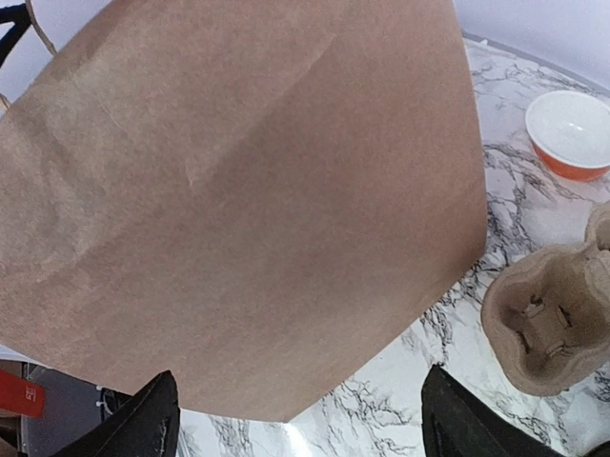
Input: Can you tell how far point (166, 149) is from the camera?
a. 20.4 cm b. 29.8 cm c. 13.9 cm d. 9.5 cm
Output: d
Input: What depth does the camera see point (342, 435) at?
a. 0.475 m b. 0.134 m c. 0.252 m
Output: c
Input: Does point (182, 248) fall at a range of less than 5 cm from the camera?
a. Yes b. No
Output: b
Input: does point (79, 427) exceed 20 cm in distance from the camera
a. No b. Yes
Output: b
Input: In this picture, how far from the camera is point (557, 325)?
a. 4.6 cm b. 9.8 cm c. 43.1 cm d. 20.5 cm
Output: d
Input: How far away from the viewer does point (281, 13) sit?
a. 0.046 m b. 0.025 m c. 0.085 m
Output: c
